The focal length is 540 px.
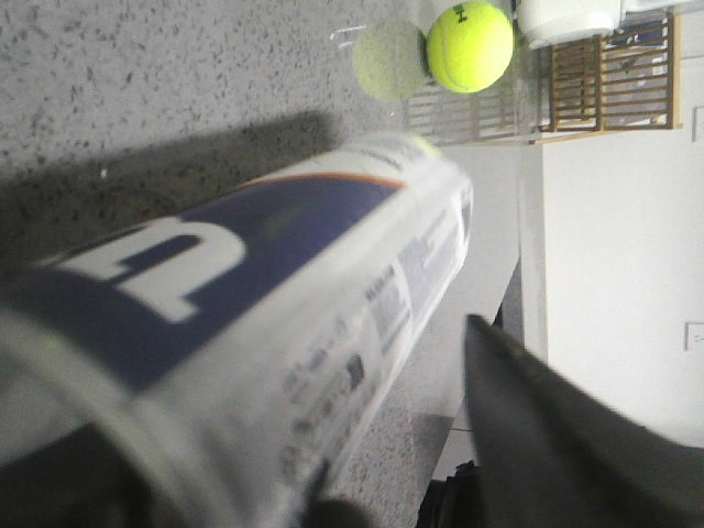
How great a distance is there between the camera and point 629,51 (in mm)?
1033

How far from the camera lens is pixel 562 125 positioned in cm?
118.7

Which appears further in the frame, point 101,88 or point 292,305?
point 101,88

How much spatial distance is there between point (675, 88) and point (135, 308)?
1.076 meters

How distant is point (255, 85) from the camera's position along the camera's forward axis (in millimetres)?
202

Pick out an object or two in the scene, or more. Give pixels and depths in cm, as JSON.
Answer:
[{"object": "can", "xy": [243, 298], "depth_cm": 9.8}]

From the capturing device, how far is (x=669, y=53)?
0.940 meters

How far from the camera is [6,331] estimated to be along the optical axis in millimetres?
85

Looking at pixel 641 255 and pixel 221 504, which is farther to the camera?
pixel 641 255

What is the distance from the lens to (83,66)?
13.5cm

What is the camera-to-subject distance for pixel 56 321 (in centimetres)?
8.4

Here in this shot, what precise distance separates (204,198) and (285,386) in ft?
0.324

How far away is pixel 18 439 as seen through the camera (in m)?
0.103

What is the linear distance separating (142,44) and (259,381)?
0.110 meters

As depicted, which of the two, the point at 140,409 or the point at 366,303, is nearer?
the point at 140,409

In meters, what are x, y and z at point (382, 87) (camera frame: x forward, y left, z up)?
(0.321, -0.017, 0.090)

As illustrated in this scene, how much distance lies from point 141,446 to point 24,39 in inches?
3.88

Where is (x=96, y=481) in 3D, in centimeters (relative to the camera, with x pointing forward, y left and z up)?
(6.5, 3.1, -2.9)
